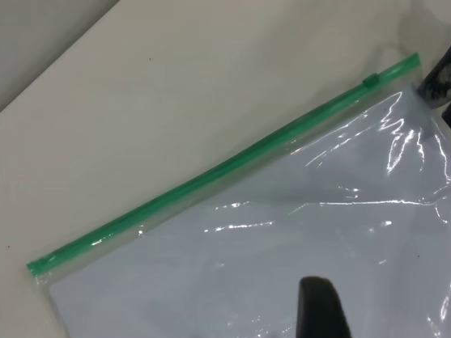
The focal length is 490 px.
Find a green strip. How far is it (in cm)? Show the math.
Pixel: (376, 81)
Edge pixels: (31, 272), (418, 60)
Apparent size = √((418 − 31)² + (272 − 60)²) = 441 px
Real size ≈ 33.5 cm
Distance from the camera = focal length × real size / apparent size = 490 × 33.5 / 441 = 37.2 cm
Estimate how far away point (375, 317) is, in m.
0.356
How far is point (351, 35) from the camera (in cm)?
40.4
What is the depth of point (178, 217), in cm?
37.1
